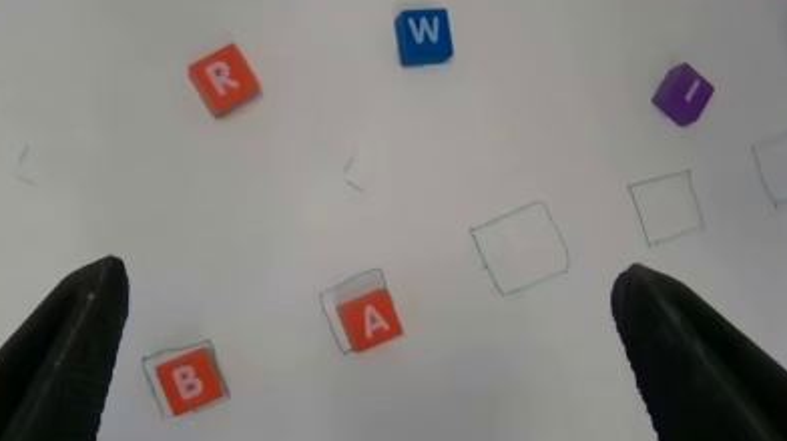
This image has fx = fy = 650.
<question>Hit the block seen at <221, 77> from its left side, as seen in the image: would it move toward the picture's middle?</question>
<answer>yes</answer>
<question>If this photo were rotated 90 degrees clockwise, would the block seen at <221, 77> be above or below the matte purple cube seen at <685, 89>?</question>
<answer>above</answer>
